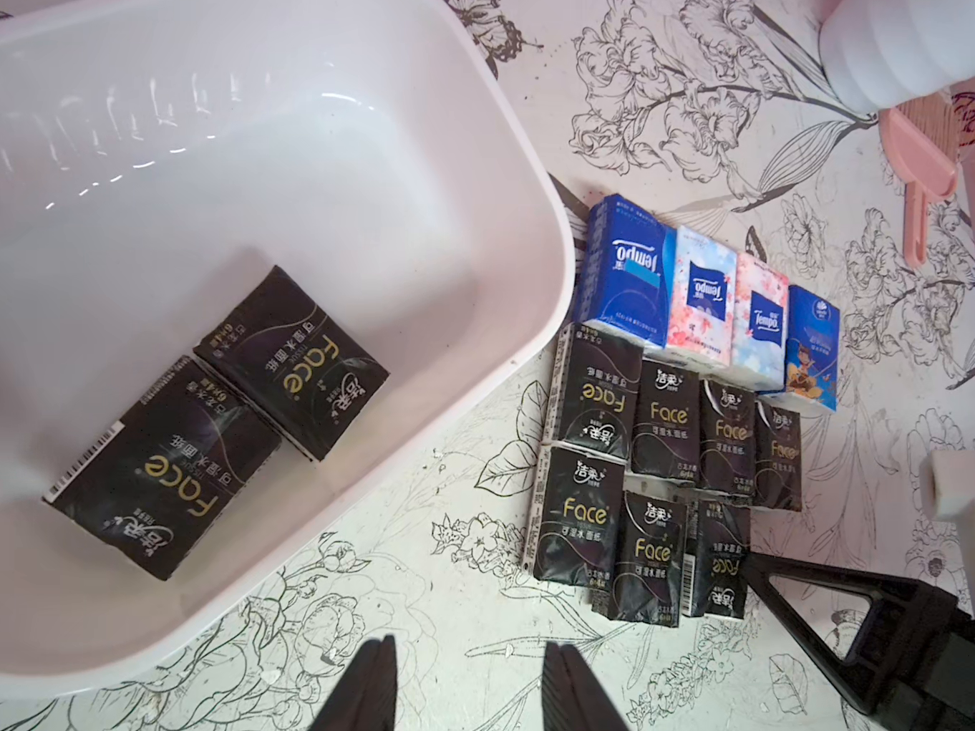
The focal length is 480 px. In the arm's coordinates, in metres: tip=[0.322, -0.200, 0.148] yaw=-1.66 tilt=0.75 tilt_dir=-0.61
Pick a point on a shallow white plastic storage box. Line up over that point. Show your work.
Shallow white plastic storage box: at (106, 123)
Going straight down, the gripper lands at: (344, 565)
Error right in the image ≈ -0.097 m
Error up in the image ≈ 0.155 m
Image right, in the arm's axes = (cos(yaw), sin(yaw)) = (cos(-1.66), sin(-1.66)) = (-0.089, -0.996)
Image up, in the arm's axes = (-sin(yaw), cos(yaw)) = (0.996, -0.089)
Move = error right × image right + error up × image up = -0.097 × (-0.089, -0.996) + 0.155 × (0.996, -0.089) = (0.163, 0.083) m
Goal = tip + move = (0.322, -0.200) + (0.163, 0.083) = (0.485, -0.117) m
Length of the move = √(0.163² + 0.083²) = 0.183 m
Lined up before the move (within 0.02 m)? 0.183 ≥ 0.02, so no
